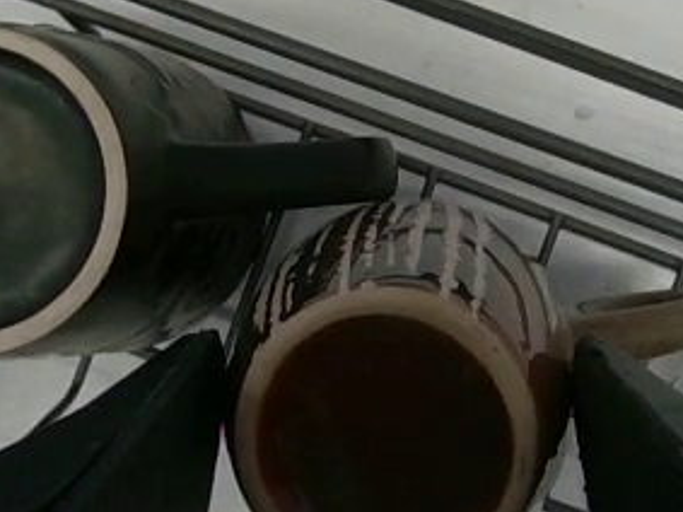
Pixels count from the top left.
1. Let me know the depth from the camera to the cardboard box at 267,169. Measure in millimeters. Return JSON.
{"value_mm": null}
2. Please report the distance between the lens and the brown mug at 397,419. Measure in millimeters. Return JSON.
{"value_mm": 133}
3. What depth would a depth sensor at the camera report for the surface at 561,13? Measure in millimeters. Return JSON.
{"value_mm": 228}
